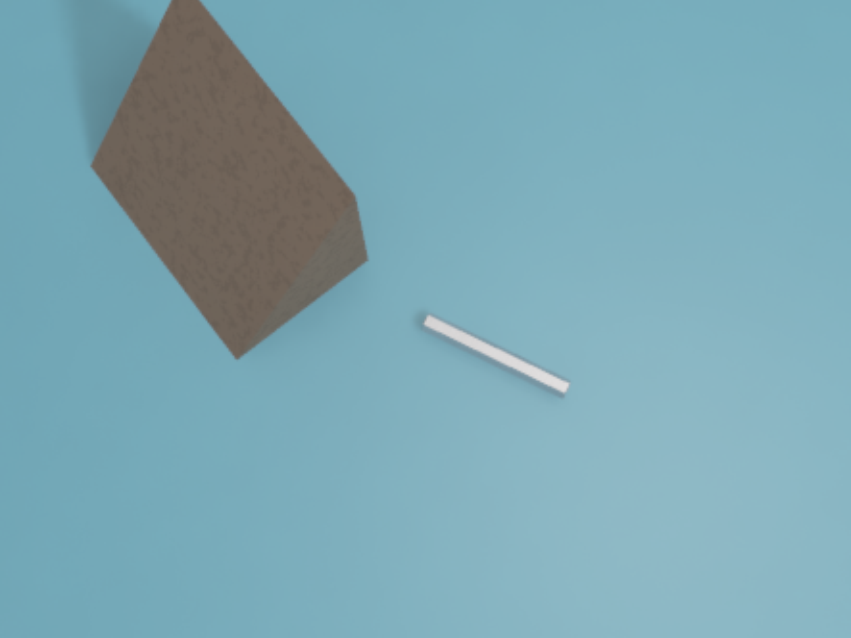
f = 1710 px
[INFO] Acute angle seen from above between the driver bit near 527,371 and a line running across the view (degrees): 26
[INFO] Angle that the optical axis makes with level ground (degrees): 80
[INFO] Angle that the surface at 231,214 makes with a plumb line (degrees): 32
